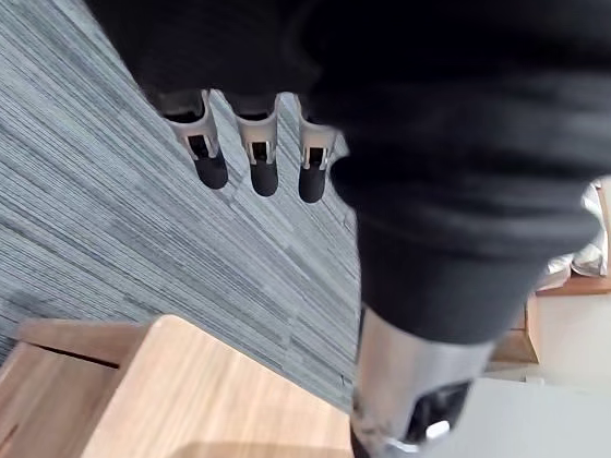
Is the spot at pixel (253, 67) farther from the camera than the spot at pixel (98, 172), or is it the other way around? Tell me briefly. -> The spot at pixel (98, 172).
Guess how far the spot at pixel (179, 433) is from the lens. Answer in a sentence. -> The spot at pixel (179, 433) sits about 21.5 centimeters away.
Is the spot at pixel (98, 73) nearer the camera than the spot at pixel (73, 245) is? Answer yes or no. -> no
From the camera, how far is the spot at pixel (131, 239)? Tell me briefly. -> About 65.3 centimeters.
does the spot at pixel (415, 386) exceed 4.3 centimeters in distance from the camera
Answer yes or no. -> yes
